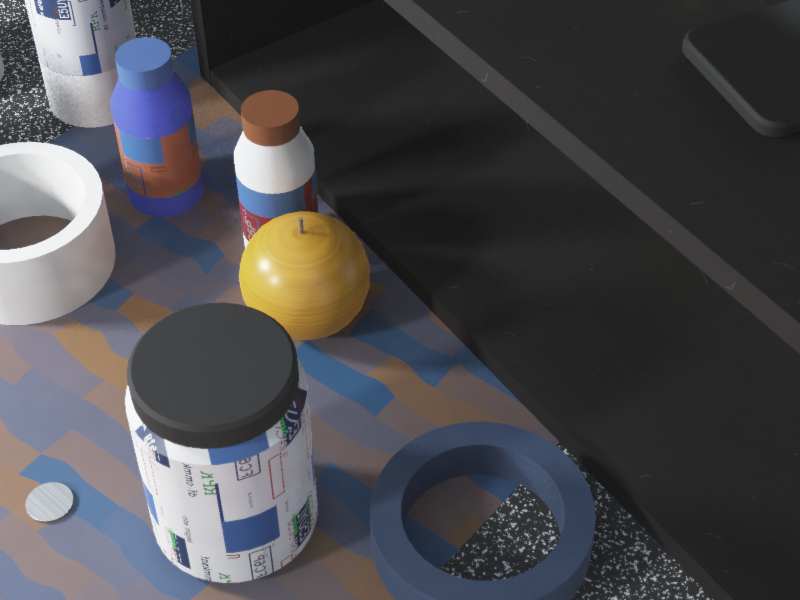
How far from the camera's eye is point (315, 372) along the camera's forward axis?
2.545 feet

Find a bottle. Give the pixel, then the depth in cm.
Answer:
(273,161), 77.1 cm

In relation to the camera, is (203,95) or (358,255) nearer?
(358,255)

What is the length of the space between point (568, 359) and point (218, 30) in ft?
1.039

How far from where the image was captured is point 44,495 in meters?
0.721

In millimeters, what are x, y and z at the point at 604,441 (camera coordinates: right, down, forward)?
(100, 69, 726)

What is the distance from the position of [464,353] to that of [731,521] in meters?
0.169

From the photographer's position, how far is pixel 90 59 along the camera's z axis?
2.867 feet

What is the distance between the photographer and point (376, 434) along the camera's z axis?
29.43 inches

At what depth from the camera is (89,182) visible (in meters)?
0.806

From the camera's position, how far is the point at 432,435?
716mm

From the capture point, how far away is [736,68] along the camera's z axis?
0.624 metres

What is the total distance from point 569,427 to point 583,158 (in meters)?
0.173

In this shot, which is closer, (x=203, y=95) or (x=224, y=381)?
(x=224, y=381)

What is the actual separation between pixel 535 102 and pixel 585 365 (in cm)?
18.4

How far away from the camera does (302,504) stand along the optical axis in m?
0.673

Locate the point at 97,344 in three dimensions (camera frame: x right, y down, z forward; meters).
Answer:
(-0.161, 0.024, 0.790)

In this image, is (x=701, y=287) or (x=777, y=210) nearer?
(x=777, y=210)
